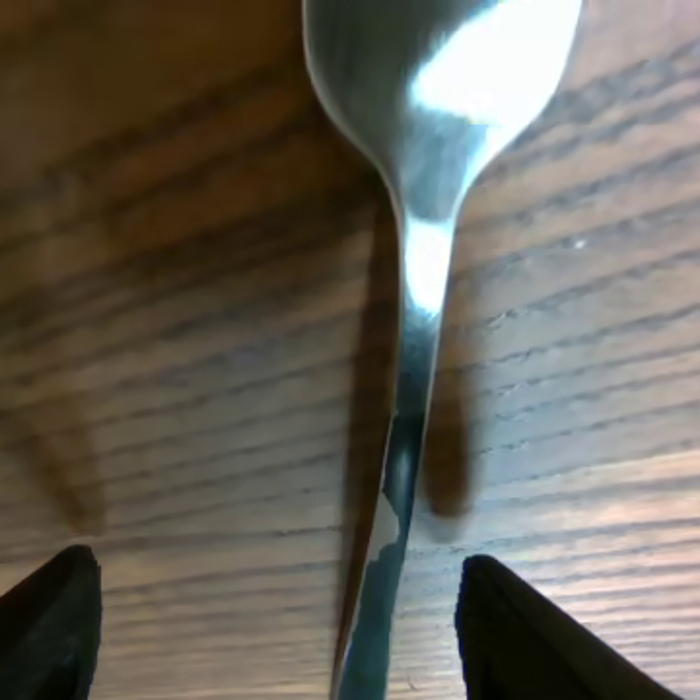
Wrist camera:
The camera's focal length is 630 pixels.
Q: So is the thin metal handle located at (389, 557) left of the fingers, or right of them?
[1] left [2] right
A: [2] right
Q: How far forward must the end effector still travel before its fingertips come level with the thin metal handle located at (389, 557)?
A: 0.6 cm.
